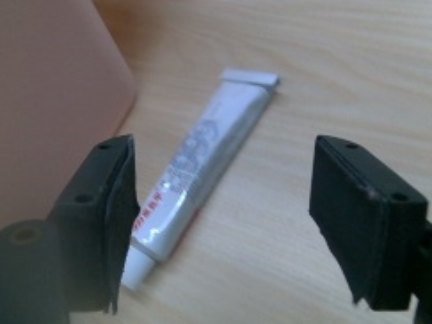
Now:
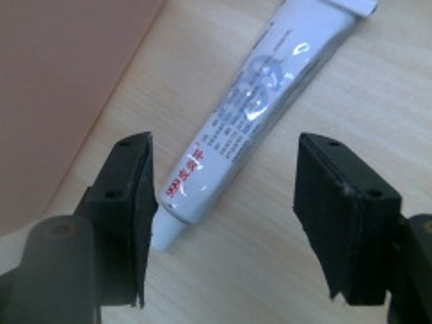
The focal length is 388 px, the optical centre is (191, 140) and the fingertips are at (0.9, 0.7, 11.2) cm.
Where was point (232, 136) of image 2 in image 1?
[184, 177]
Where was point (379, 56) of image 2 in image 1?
[293, 115]
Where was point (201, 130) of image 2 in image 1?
[160, 178]
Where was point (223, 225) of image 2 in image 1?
[185, 265]
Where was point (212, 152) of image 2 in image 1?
[169, 192]
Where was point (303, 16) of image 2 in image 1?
[228, 93]
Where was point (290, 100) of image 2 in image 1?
[231, 152]
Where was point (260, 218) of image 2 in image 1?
[221, 255]
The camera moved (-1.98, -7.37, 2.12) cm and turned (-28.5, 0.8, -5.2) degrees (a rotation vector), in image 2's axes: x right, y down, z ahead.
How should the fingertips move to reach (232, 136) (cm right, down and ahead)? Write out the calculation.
Match in image 1: (184, 177)
Lens distortion: small
Without the rotation = (184, 177) rotated by (28.5, -0.8, 5.2) degrees = (183, -26)
Parallax in y = -26 - 136 = -162 px
Pixels from centre = -26 - 140 = -166 px
Depth = (focal length × move down - pixels from centre × move ahead) / parallax = (388 × (-7.37) - (-166) × 2.12) / (-162) = (-2859.56 - (-351.92)) / (-162) = -2507.64 / (-162) = 15.5 cm
Right of the camera = (x - centre x) × depth / focal length = (232 - 191) × 15.5 / 388 = 1.6 cm
Down from the camera = (y - centre y) × depth / focal length = (136 - 140) × 15.5 / 388 = -0.2 cm
From the fingertips = (right, down, depth) - fingertips = (1.6, -0.2, 15.5) - (0.9, 0.7, 11.2) = (0.7, -0.9, 4.3) cm
Between the fingers? no
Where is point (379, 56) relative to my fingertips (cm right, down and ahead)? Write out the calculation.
Match in image 1: (293, 115)
Lens distortion: small
Without the rotation = (293, 115) rotated by (28.5, -0.8, 5.2) degrees = (316, -91)
Parallax in y = -91 - 56 = -147 px
Pixels from centre = -91 - 140 = -231 px
Depth = (focal length × move down - pixels from centre × move ahead) / parallax = (388 × (-7.37) - (-231) × 2.12) / (-147) = (-2859.56 - (-489.72)) / (-147) = -2369.84 / (-147) = 16.1 cm
Right of the camera = (x - centre x) × depth / focal length = (379 - 191) × 16.1 / 388 = 7.8 cm
Down from the camera = (y - centre y) × depth / focal length = (56 - 140) × 16.1 / 388 = -3.5 cm
From the fingertips = (right, down, depth) - fingertips = (7.8, -3.5, 16.1) - (0.9, 0.7, 11.2) = (6.9, -4.2, 4.9) cm
Between the fingers? no
